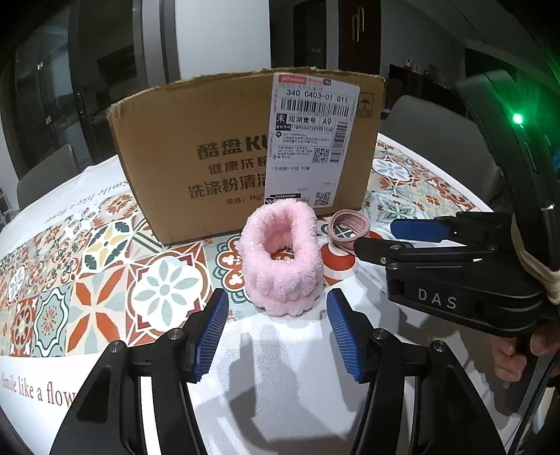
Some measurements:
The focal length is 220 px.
**Question:** In the image, does the fluffy pink cloth @ 279,286 appear up or down from the cardboard box @ 181,136?
**Answer:** down

**Question:** In camera terms, the target is the patterned tile-print cloth @ 94,280: what left/right, up/down and forward/back move should the cardboard box @ 181,136 make to get there? Use mm. Count right and down and forward as positive.
**Answer:** -135, 122, 38

**Question:** Tell me whether the fluffy pink cloth @ 279,286 is left or right of the cardboard box @ 181,136 in the image.
**Answer:** right

**Question:** Is the fluffy pink cloth @ 279,286 too wide for a 20 mm grip?
**Answer:** yes

